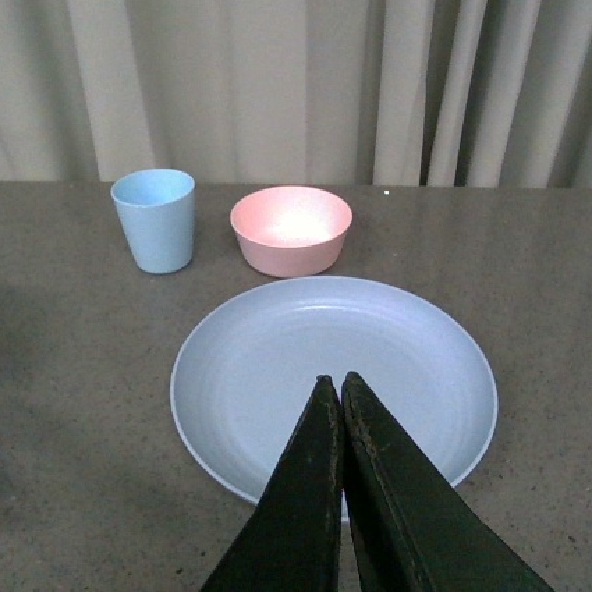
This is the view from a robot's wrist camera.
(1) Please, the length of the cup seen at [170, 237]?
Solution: Best guess, 10.4 centimeters.
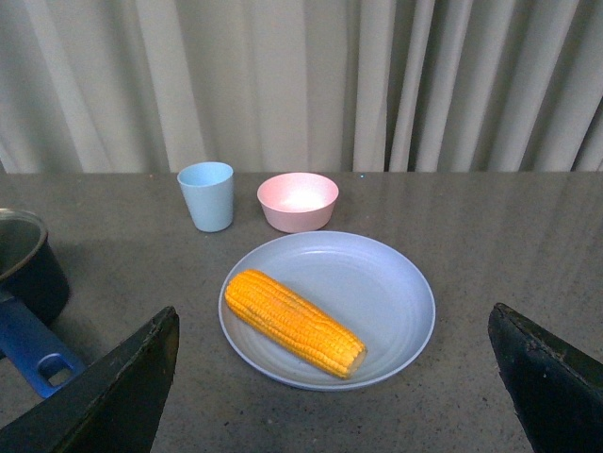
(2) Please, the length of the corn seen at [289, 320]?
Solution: Best guess, 15.7 centimeters.
